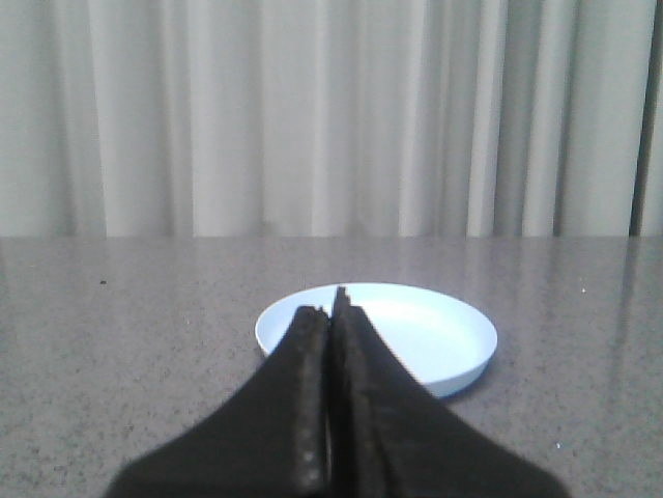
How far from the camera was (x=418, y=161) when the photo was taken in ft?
2.423

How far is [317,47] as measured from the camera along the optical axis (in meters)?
0.706

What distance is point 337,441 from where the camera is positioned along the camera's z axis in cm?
9.4

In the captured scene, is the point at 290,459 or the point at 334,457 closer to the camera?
the point at 290,459

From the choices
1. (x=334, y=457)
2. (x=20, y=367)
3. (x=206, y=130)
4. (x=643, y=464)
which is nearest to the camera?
(x=334, y=457)

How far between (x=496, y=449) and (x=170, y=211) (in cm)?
76.7

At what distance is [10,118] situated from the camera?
2.369 feet

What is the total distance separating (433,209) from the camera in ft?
2.539

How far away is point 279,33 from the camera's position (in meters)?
0.720

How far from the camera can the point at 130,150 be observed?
740mm

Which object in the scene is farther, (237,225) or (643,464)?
(237,225)

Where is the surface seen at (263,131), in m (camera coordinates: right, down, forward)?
(-0.102, -0.141, 0.756)

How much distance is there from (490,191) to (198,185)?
1.421 feet

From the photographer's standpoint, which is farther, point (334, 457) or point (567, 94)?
point (567, 94)

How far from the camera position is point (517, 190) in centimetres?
77.6

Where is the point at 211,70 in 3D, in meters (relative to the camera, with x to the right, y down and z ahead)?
(-0.168, -0.217, 0.712)

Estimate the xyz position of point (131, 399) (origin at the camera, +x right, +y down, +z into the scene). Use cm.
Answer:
(-13.0, 11.2, 33.1)

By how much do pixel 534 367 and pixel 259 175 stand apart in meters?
0.505

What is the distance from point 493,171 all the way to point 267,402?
726mm

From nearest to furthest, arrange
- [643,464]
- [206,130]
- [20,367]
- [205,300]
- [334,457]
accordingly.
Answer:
1. [334,457]
2. [643,464]
3. [20,367]
4. [205,300]
5. [206,130]

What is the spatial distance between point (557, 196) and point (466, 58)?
0.257 meters

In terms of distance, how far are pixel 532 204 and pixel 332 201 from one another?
0.303m

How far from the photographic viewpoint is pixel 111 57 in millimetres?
708
